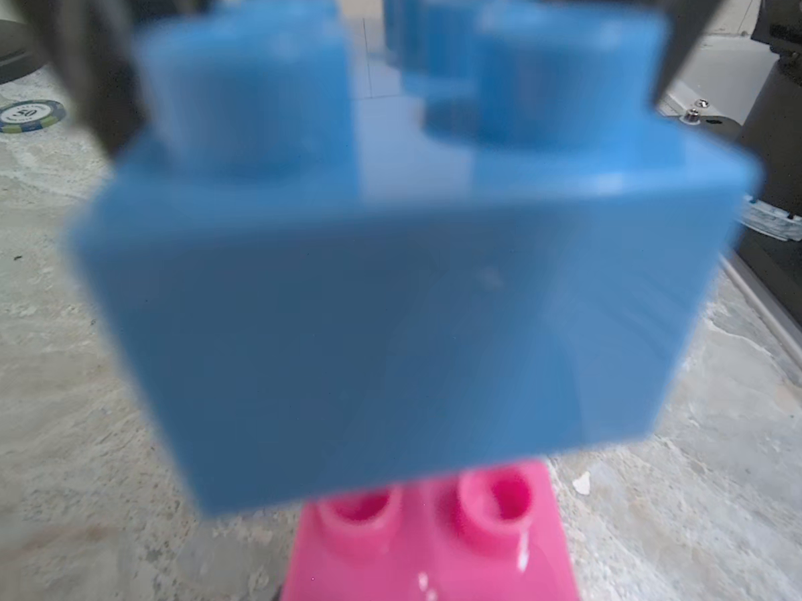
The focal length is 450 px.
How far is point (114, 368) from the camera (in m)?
0.149
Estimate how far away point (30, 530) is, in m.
0.114
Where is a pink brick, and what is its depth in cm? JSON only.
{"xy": [430, 567], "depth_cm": 4.0}
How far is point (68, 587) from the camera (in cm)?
10.6
